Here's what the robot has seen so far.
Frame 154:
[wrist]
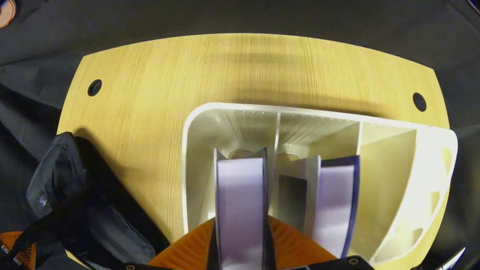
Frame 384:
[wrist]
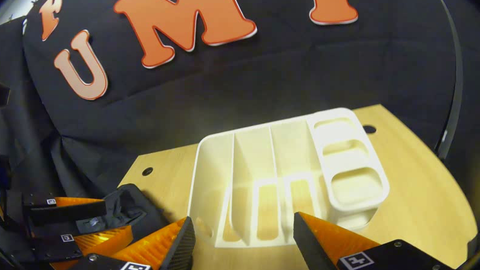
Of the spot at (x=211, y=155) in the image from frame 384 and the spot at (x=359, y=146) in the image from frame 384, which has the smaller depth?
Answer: the spot at (x=359, y=146) in the image from frame 384
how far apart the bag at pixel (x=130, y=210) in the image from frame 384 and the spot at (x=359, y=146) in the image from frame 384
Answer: 624 mm
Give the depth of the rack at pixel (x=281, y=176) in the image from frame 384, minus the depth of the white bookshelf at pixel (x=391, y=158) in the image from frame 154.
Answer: 293 mm
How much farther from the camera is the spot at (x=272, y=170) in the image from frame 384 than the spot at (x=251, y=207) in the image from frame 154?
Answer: 359 mm
